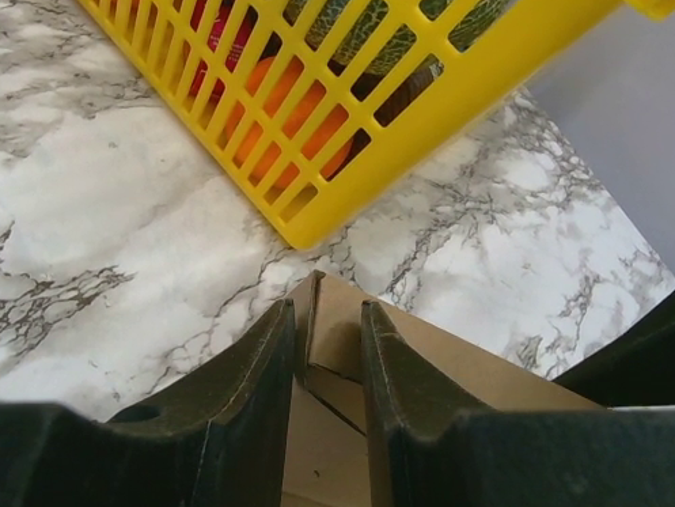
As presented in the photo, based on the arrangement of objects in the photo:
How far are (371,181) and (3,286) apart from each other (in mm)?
170

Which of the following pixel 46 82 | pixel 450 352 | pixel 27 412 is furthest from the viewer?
pixel 46 82

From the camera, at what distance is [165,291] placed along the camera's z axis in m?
0.272

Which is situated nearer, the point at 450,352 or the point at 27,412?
the point at 27,412

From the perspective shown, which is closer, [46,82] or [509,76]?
[509,76]

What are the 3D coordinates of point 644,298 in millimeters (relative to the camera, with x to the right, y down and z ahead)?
(318, 46, 540)

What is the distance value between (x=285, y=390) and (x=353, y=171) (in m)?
0.146

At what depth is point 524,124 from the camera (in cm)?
59.3

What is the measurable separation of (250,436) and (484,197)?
0.422 meters

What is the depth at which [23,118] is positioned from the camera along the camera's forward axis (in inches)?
10.92

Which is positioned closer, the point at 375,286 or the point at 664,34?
the point at 375,286

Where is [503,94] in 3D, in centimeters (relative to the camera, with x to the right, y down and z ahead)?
(6.2, -5.9, 19.5)

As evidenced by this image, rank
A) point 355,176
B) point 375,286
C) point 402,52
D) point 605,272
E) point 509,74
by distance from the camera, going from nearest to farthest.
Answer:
point 509,74
point 402,52
point 355,176
point 375,286
point 605,272

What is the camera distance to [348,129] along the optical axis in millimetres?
240

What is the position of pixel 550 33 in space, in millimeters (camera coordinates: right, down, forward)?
(69, -71, 169)

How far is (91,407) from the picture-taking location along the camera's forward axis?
0.751ft

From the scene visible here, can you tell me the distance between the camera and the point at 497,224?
46.4cm

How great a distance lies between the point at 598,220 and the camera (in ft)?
1.875

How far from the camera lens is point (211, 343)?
0.271 m

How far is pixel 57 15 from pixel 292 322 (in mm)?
294

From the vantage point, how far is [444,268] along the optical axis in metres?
0.396

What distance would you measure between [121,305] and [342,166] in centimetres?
12.7

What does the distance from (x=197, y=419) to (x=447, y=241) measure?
0.359 metres
